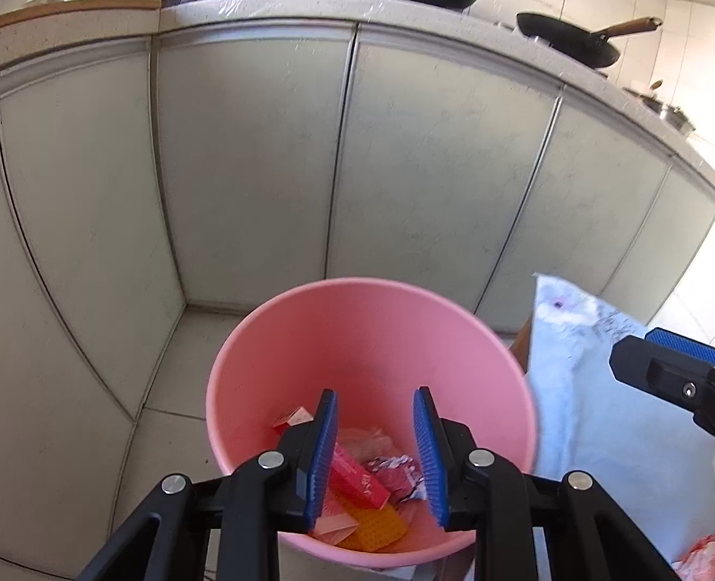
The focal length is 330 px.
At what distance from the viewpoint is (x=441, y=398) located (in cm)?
29.7

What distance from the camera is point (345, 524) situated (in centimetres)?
28.2

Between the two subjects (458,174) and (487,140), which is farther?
(458,174)

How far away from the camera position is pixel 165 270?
2.248 feet

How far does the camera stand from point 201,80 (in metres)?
0.465

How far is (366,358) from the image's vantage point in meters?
0.326

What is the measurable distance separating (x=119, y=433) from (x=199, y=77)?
681mm

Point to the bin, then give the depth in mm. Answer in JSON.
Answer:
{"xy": [370, 381], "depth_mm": 342}

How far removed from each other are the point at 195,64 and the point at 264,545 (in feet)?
2.203

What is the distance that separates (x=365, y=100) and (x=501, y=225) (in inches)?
15.41

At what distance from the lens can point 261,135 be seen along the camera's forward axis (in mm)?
548

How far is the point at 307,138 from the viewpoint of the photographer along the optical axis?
556 millimetres

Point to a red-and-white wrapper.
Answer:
[706,567]

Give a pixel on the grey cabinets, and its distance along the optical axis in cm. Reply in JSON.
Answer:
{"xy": [253, 167], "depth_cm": 58.9}

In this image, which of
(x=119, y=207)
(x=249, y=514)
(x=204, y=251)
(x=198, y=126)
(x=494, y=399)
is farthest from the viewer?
(x=204, y=251)

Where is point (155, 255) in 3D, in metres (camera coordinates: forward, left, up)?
(0.626, 0.446, 0.085)

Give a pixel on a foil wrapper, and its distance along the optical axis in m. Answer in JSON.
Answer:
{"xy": [394, 469], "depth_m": 0.333}

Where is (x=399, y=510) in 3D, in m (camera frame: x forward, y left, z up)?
(0.318, -0.046, -0.255)

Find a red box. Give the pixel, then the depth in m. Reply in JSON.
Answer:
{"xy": [357, 477], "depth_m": 0.296}

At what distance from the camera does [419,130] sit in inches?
21.43

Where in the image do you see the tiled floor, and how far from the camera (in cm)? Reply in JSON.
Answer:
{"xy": [178, 381], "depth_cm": 66.4}

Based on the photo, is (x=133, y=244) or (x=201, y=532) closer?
(x=201, y=532)

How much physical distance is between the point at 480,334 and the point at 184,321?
0.781m
